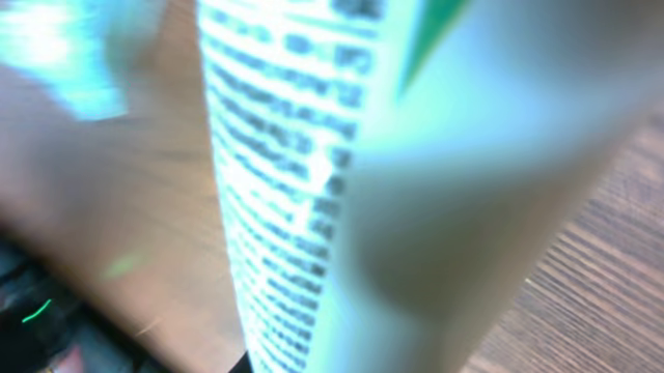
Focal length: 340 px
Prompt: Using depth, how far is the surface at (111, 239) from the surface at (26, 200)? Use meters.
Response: About 0.119 meters

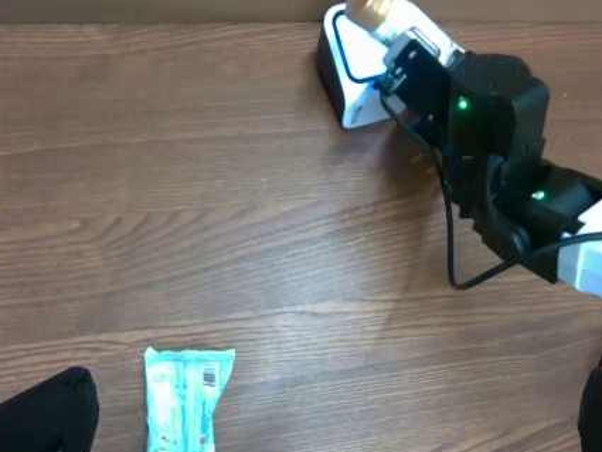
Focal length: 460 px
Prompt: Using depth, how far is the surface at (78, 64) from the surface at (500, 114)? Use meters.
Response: About 0.488 meters

